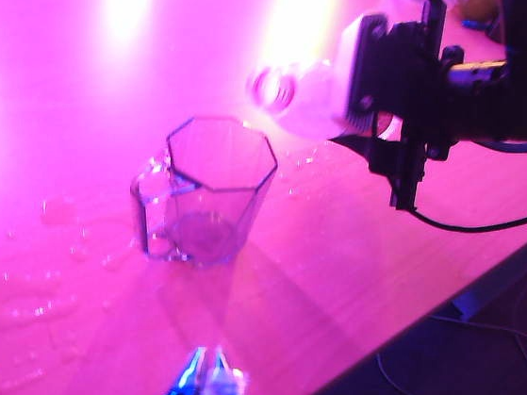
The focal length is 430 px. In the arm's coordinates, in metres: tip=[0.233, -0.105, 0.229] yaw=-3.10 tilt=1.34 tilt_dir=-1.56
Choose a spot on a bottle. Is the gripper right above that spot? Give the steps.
Bottle: pixel (304, 101)
Where the gripper would land: below the picture
Offset right in the picture ≈ 0.055 m
Offset up in the picture ≈ 0.232 m
Picture right, in the arm's axes = (cos(yaw), sin(yaw)) = (cos(-3.10), sin(-3.10)) = (-0.999, -0.042)
Picture up, in the arm's axes = (-sin(yaw), cos(yaw)) = (0.042, -0.999)
Move = offset right × picture right + offset up × picture up = 0.055 × (-0.999, -0.042) + 0.232 × (0.042, -0.999) = (-0.045, -0.234) m
Target = tip + move = (0.233, -0.105) + (-0.045, -0.234) = (0.188, -0.339) m
Length of the move = √((-0.045)² + (-0.234)²) = 0.238 m
Lined up (within 0.02 m)? 0.238 ≥ 0.02, so no
